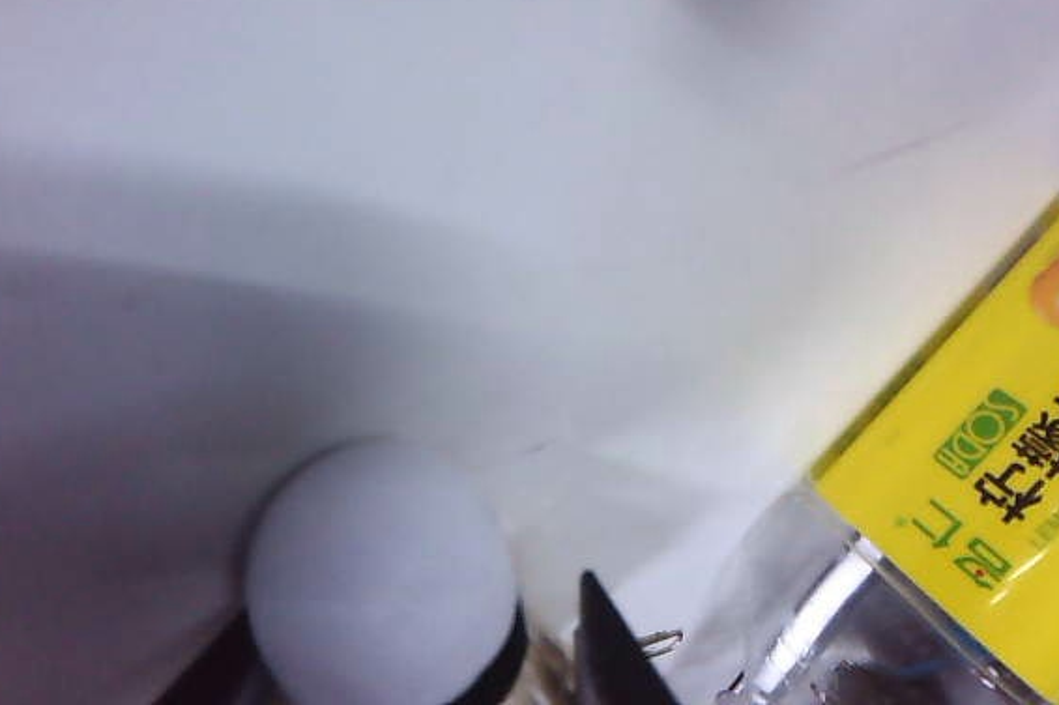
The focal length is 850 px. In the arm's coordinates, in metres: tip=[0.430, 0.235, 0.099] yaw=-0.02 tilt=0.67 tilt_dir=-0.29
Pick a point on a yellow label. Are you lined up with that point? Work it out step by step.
Yellow label: pixel (973, 479)
Where the gripper would land if it went straight down: (442, 584)
Offset right in the image ≈ 0.103 m
Offset up in the image ≈ -0.046 m (measured in the arm's xy plane; from this camera angle, the point appears above the landing spot)
Image right, in the arm's axes = (cos(yaw), sin(yaw)) = (cos(-0.02), sin(-0.02)) = (1.000, -0.020)
Image up, in the arm's axes = (-sin(yaw), cos(yaw)) = (0.020, 1.000)
Move = offset right · image right + offset up · image up = 0.103 · (1.000, -0.020) + (-0.046) · (0.020, 1.000) = (0.102, -0.048) m
Target = tip + move = (0.430, 0.235) + (0.102, -0.048) = (0.532, 0.187) m
Distance to move = √(0.102² + (-0.048)²) = 0.113 m
Lined up (within 0.02 m)? 0.113 ≥ 0.02, so no
